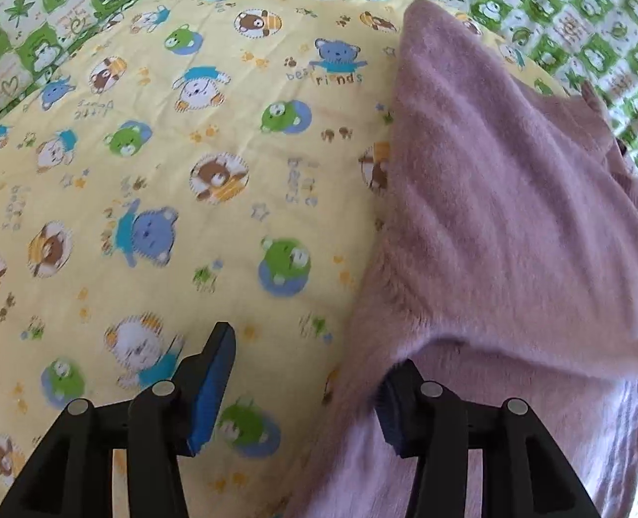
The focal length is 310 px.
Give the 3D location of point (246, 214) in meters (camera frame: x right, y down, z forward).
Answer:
(-0.035, -0.022, 0.146)

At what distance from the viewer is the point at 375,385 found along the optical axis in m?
0.095

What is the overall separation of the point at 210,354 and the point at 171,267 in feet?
0.191

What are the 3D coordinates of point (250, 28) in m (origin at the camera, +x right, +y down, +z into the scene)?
(-0.047, -0.168, 0.173)

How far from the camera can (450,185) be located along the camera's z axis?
128 millimetres

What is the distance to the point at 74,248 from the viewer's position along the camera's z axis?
121 millimetres

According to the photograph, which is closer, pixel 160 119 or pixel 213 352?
pixel 213 352

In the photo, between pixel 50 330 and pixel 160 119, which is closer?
pixel 50 330

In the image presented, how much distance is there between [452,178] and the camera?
12.8cm

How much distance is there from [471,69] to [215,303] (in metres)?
0.199

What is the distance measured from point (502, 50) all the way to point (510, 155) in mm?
183

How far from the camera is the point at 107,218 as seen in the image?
0.425ft

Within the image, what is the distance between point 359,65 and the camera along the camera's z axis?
0.580 ft

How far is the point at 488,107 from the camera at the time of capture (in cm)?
14.6

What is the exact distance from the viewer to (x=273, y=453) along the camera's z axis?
0.380 ft

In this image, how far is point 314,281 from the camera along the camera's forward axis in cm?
14.2

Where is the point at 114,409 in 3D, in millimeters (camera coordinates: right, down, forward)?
(-57, 44, 65)

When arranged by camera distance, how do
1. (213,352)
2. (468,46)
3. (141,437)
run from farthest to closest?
(468,46) > (213,352) > (141,437)

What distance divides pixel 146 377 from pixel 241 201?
0.097 metres

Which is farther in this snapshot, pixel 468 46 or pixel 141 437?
pixel 468 46

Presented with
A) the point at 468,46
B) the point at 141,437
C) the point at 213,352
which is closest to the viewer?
the point at 141,437

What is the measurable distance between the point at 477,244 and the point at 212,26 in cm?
22.8
